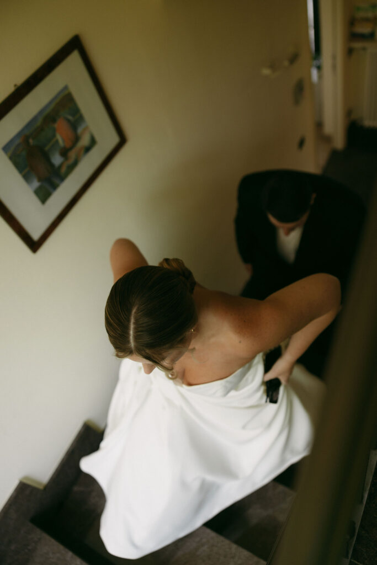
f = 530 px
1. 0.5 meters: is the groom located at (296, 234) wider than that?
nope
2. Now find how far the bride located at (200, 397) is from the groom located at (296, 234). (in m)
0.66
3. Tell me the distance from the viewpoint to the groom located at (296, 234). (in m)
1.72
4. How far off is the bride located at (200, 397) from whoever took this picture (m)?
1.36
